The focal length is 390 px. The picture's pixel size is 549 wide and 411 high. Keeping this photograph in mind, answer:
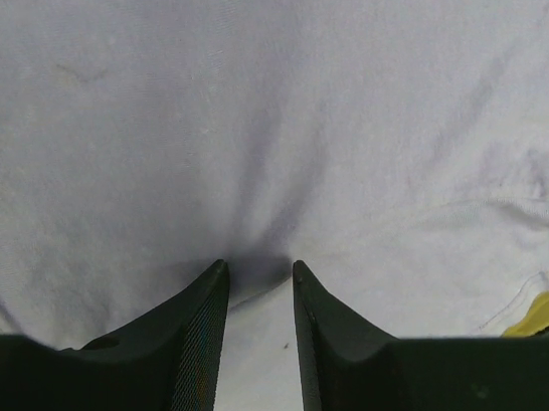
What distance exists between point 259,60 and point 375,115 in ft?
0.15

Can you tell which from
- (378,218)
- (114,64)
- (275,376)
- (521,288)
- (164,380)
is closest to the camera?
(164,380)

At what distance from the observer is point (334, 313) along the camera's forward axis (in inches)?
3.62

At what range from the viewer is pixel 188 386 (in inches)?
3.29

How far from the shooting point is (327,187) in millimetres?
148

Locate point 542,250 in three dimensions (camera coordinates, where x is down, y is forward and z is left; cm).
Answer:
(2.5, 21.1, -14.6)

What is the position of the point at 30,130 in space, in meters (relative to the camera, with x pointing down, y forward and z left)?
(-0.021, 0.108, 0.067)

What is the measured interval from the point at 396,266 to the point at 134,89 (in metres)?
0.13

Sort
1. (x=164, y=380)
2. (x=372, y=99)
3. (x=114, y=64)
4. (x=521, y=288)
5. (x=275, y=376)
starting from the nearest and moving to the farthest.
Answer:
(x=164, y=380), (x=114, y=64), (x=372, y=99), (x=275, y=376), (x=521, y=288)

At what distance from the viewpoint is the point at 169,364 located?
7.0 cm

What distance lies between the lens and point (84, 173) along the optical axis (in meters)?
0.12

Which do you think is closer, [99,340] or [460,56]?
[99,340]

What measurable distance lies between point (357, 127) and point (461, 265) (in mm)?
101

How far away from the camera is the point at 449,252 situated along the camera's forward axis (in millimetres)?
187

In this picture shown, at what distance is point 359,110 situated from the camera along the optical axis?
13.8 centimetres

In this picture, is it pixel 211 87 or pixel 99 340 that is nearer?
pixel 99 340

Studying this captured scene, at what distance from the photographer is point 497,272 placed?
0.21 m

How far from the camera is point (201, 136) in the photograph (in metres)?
0.12

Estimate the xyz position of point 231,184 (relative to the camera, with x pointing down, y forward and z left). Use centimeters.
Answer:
(-0.7, 13.4, 1.4)

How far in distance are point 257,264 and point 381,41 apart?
0.299 ft

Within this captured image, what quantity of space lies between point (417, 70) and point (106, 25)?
0.331 ft

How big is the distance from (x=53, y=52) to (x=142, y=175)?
0.132ft
